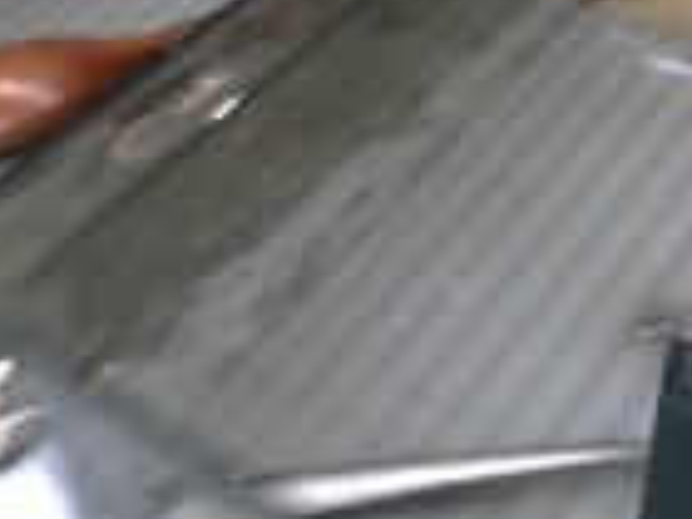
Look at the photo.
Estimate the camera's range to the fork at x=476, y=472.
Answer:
The camera is separated from the fork at x=476, y=472 by 235 millimeters.
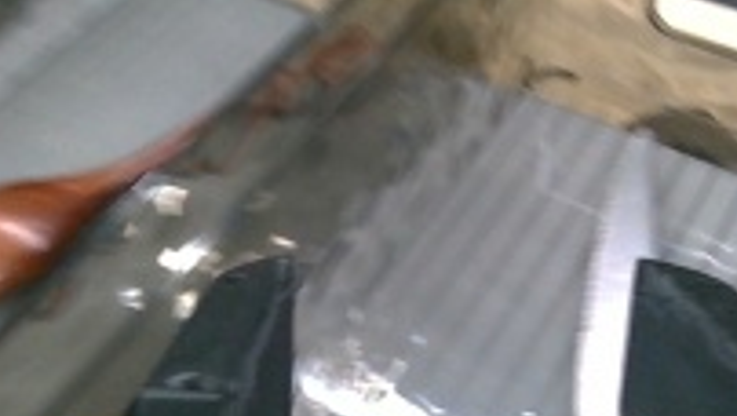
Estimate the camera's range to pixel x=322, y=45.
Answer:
The camera is separated from pixel x=322, y=45 by 192 millimeters.
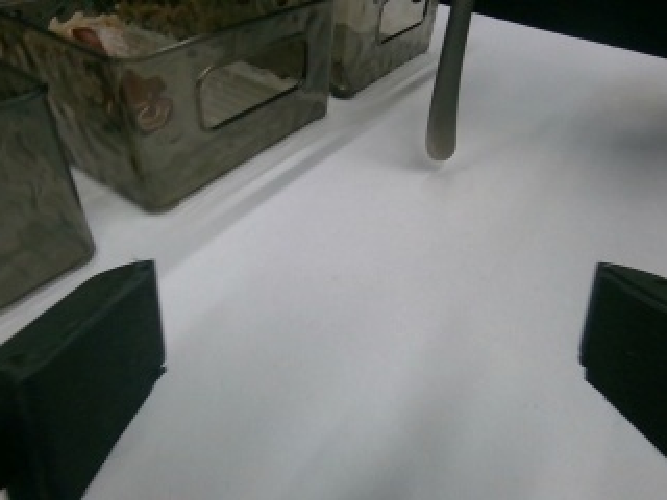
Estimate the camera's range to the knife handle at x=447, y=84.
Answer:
The camera is separated from the knife handle at x=447, y=84 by 236 millimeters.
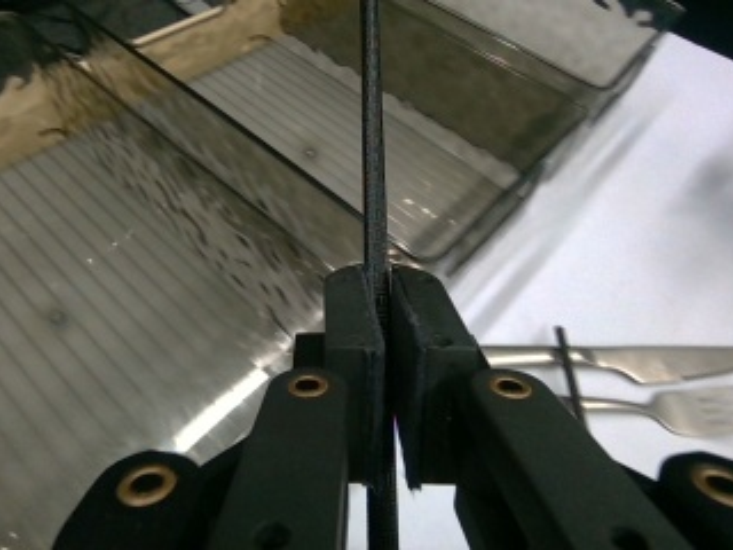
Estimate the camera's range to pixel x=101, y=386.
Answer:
The camera is separated from pixel x=101, y=386 by 221 millimeters.
